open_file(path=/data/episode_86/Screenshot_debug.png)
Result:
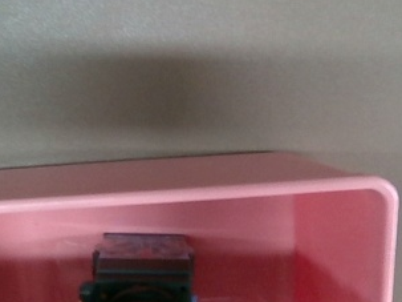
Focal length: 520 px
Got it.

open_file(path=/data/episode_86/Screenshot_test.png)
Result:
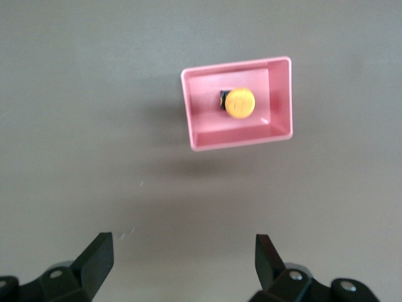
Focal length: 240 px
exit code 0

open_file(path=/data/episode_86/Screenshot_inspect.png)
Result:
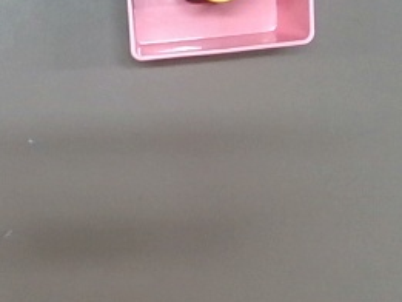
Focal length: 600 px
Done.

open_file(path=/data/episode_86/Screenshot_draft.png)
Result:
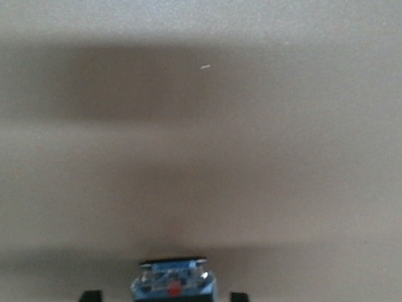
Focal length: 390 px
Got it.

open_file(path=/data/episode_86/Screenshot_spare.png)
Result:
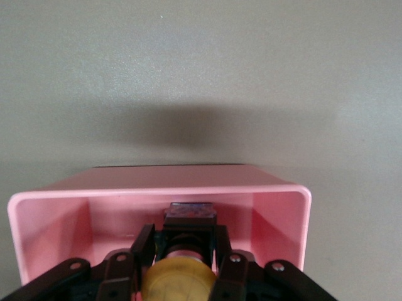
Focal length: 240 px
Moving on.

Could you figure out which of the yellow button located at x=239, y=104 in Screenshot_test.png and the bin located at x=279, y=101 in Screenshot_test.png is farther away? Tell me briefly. I'd go with the bin.
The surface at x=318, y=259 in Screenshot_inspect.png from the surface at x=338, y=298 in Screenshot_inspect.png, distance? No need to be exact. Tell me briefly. It's about 48 millimetres.
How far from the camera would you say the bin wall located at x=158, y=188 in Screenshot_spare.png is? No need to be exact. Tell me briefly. About 116 millimetres.
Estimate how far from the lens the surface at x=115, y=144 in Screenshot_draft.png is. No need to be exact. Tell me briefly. Its depth is about 163 millimetres.
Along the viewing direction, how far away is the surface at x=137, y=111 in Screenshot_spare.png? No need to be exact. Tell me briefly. 175 millimetres.
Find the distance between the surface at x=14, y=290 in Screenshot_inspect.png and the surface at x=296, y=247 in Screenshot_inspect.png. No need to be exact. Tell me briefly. It's about 280 millimetres.
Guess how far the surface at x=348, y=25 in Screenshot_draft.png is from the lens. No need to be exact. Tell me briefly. Its depth is about 157 millimetres.
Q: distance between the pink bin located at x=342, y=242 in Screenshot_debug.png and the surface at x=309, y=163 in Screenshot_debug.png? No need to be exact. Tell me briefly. About 31 millimetres, straight-line.
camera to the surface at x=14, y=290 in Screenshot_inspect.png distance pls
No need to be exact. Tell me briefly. I'd say 562 millimetres.
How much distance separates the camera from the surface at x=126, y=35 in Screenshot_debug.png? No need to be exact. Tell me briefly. I'd estimate 193 millimetres.
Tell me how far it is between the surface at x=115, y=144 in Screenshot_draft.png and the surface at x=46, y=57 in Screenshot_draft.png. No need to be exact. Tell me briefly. Around 43 millimetres.
